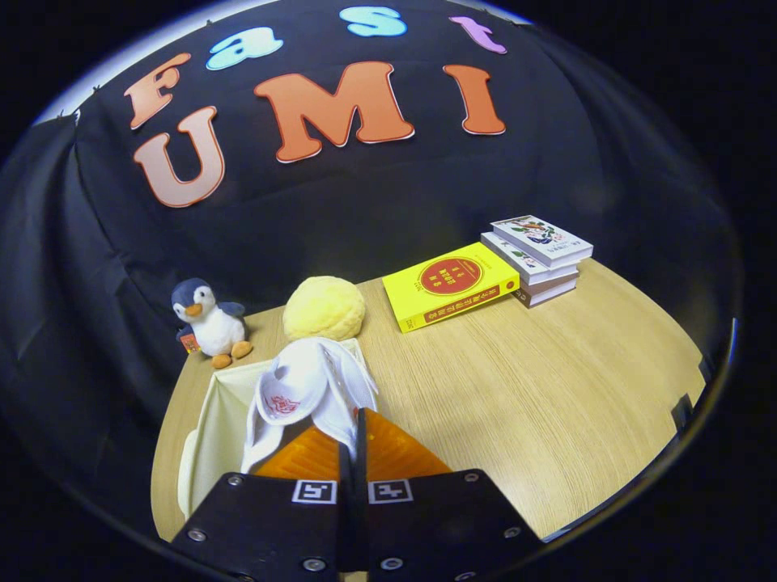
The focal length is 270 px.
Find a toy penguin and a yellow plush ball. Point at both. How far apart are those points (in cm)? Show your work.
Toy penguin: at (209, 321), depth ≈ 52.2 cm
Yellow plush ball: at (324, 308), depth ≈ 46.4 cm
Gap in the image plane ≈ 26.6 cm
Depth gap = 52.2 − 46.4 = 5.8 cm
Total distance = √(gap in the image plane² + depth gap²) = √(26.6² + 5.8²) = 27.2 cm
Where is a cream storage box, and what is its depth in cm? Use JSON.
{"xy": [222, 419], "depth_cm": 27.1}
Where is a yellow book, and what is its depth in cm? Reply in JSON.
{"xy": [451, 284], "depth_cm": 50.2}
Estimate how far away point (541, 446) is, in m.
0.227
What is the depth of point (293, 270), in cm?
76.8
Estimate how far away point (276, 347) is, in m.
0.565
